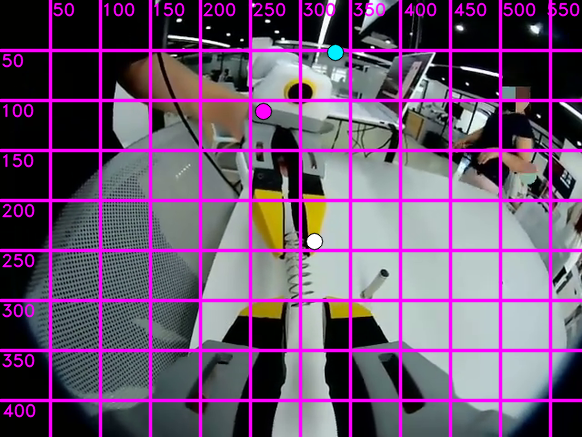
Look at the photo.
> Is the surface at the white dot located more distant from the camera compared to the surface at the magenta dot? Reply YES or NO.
NO
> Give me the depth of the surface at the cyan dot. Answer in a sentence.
The distance between the lens and the surface at the cyan dot is 3714 millimeters.
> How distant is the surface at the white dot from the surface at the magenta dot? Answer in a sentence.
The surface at the white dot lies at a distance from the surface at the magenta dot of about 126 millimeters.
